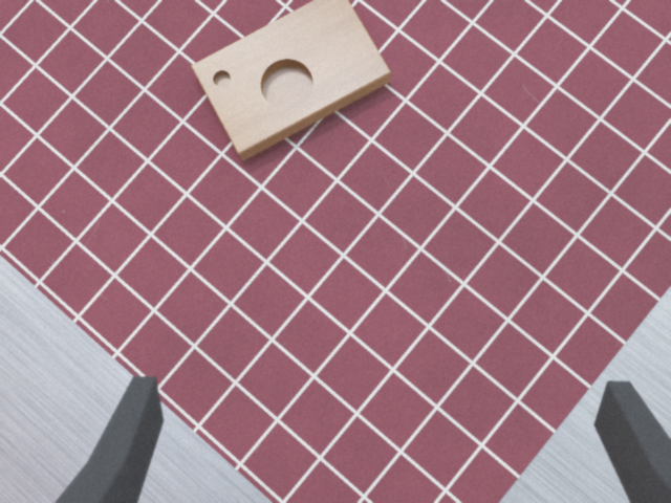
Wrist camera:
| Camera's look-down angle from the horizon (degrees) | 82° |
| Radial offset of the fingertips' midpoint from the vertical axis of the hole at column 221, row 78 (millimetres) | 134 millimeters |
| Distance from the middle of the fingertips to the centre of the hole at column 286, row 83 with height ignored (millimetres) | 121 millimeters |
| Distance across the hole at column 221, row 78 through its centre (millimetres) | 7 millimeters |
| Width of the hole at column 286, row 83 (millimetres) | 22 millimeters |
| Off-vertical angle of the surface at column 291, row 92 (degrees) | 90° |
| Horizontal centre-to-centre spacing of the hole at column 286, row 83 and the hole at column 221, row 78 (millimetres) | 27 millimeters |
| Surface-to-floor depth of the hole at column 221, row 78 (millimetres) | 4 millimeters |
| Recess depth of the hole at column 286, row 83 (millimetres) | 6 millimeters |
